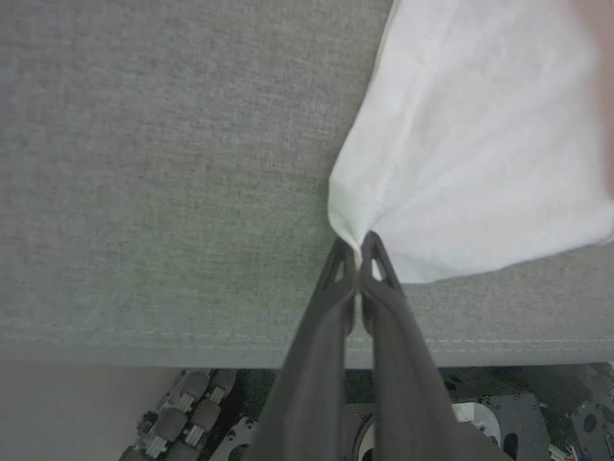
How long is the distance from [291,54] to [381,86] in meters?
0.031

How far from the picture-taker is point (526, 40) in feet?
0.337

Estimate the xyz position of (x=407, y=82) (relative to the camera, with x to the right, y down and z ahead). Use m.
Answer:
(0.034, -0.051, 0.103)

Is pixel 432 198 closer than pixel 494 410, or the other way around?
pixel 432 198

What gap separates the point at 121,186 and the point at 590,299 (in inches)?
7.86

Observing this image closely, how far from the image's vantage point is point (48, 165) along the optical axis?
99mm

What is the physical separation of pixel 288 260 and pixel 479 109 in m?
0.089

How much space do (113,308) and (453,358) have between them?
0.133 m

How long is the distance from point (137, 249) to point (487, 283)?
5.17 inches

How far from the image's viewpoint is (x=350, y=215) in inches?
3.94

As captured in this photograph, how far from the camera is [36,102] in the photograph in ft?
0.314

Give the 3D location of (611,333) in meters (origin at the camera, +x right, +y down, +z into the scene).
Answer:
(0.154, 0.053, 0.138)

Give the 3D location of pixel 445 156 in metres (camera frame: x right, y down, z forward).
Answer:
(0.049, -0.027, 0.106)

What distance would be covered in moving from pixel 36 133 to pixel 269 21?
77mm

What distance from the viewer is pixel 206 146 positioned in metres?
0.103

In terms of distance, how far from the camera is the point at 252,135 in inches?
4.09

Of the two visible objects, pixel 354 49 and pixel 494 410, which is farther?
pixel 494 410

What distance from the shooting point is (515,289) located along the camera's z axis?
0.126 meters

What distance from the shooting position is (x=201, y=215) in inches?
4.22

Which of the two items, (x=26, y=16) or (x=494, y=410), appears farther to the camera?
(x=494, y=410)

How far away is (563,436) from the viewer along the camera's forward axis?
0.340 meters
